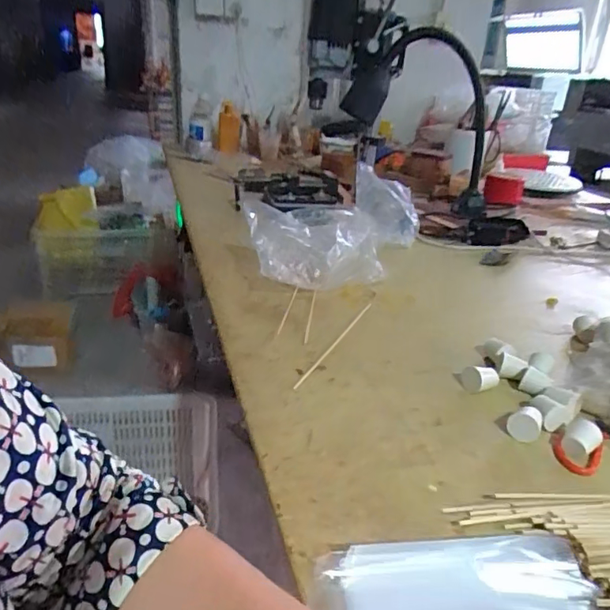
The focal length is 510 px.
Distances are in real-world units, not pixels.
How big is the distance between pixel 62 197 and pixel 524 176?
1529mm

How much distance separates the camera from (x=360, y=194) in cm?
104.7

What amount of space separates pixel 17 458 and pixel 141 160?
7.755 ft

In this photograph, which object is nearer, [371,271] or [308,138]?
[371,271]

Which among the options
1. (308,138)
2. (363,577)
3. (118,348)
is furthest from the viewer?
(118,348)

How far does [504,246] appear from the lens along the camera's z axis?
103.4 centimetres

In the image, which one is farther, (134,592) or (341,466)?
(341,466)

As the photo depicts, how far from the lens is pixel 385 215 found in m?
1.015

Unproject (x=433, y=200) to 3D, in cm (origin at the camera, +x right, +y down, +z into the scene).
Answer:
(32.4, -26.4, 129.0)

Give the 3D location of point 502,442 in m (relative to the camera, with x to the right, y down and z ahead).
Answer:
(0.189, 0.132, 0.491)

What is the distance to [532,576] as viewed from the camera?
352 mm

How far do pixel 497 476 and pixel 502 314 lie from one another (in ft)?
1.334

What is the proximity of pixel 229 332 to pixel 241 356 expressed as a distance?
0.053 meters

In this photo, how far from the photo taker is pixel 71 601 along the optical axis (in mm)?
306

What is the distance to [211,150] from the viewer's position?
1393 mm

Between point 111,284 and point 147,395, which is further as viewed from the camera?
point 111,284

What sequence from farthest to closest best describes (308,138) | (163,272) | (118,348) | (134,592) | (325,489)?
(118,348)
(163,272)
(308,138)
(325,489)
(134,592)

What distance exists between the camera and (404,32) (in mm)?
1014

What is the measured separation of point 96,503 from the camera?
31.5 cm

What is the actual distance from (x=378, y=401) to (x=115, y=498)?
30.4cm

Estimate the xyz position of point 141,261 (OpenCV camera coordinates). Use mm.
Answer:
(-584, -156, 1819)

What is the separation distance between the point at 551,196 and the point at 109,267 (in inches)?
57.77

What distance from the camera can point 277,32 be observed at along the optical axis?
3.992 feet
